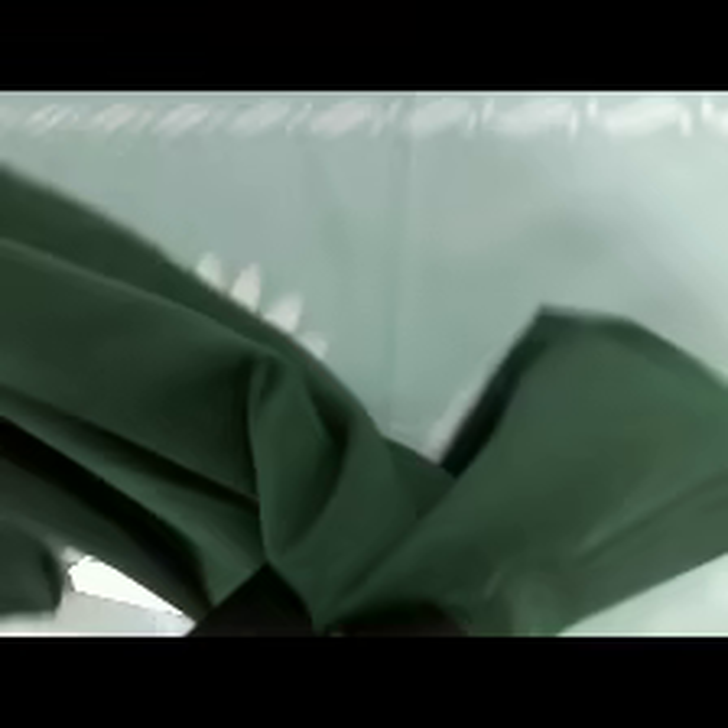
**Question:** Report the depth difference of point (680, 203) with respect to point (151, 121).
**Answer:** around -69 millimetres

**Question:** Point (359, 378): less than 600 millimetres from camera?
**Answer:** yes

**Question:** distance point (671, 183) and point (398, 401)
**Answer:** around 123 millimetres

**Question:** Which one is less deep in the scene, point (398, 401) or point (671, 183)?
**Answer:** point (671, 183)

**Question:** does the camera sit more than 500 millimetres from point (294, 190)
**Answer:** no

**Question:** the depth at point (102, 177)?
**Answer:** around 331 millimetres

